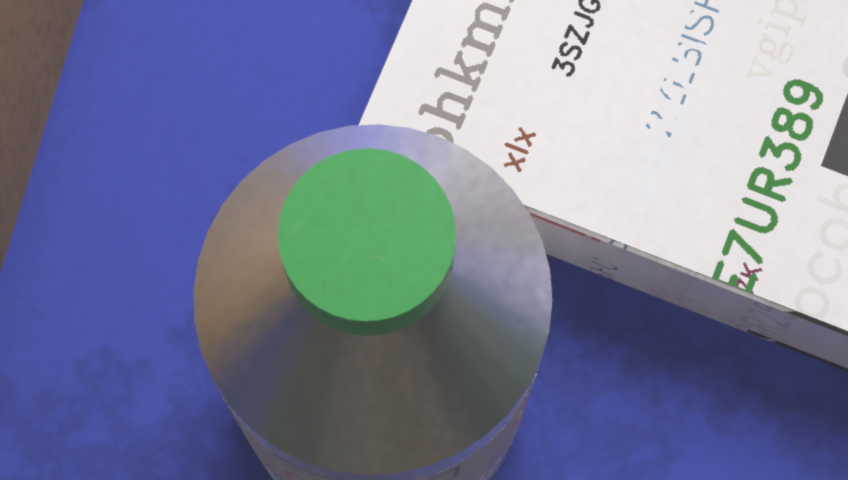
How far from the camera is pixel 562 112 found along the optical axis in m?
0.466

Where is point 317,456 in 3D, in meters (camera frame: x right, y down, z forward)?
(-0.020, 0.041, 0.364)

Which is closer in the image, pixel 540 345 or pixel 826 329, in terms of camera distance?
pixel 540 345

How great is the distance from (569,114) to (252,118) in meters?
0.086

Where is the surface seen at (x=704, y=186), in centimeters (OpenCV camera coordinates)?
(6.7, -1.3, 46.2)

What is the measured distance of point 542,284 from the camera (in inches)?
14.65

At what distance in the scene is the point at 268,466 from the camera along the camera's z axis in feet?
1.427

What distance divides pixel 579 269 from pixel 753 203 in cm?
5.2

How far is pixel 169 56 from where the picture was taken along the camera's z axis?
504mm

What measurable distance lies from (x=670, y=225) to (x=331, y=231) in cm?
15.2

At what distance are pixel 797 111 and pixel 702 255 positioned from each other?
0.043m

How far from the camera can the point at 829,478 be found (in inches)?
18.83

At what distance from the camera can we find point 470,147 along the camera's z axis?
464mm

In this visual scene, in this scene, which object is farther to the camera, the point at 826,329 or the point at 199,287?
the point at 826,329

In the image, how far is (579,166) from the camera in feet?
1.519

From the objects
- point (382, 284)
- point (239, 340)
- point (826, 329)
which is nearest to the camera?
point (382, 284)

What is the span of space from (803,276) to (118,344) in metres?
0.169

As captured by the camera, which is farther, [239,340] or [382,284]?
[239,340]

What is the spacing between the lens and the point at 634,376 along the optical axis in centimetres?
48.4

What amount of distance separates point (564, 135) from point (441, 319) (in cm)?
12.9

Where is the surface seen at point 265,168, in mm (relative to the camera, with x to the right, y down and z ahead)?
(-31, -14, 377)

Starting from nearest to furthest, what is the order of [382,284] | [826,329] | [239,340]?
1. [382,284]
2. [239,340]
3. [826,329]

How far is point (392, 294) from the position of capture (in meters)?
0.324
